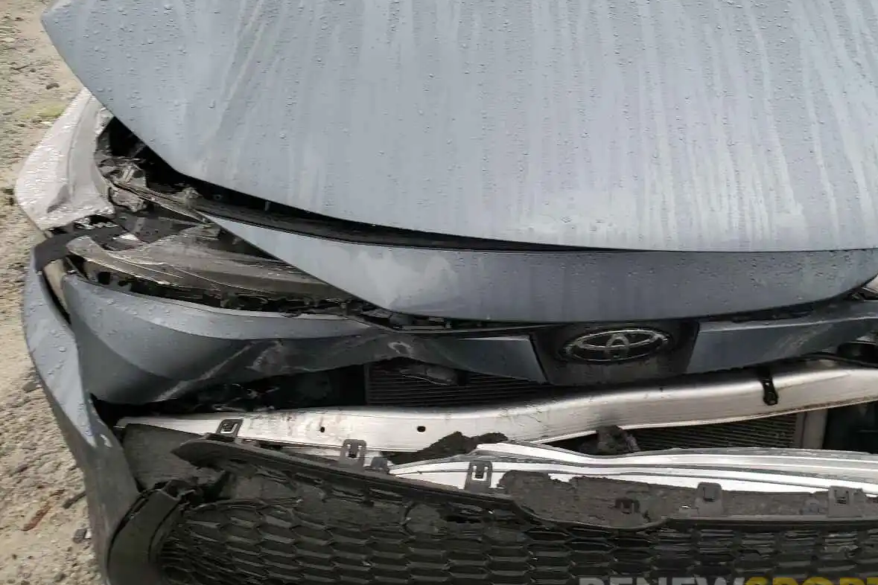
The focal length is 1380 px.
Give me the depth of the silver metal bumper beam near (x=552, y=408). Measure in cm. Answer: Around 186.6 cm
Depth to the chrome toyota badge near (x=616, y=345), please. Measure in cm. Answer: Around 182.8 cm
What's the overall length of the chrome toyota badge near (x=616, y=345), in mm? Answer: Around 151 mm
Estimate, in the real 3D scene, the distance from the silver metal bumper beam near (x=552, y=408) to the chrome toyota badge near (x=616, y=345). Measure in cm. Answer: Around 13.0 cm
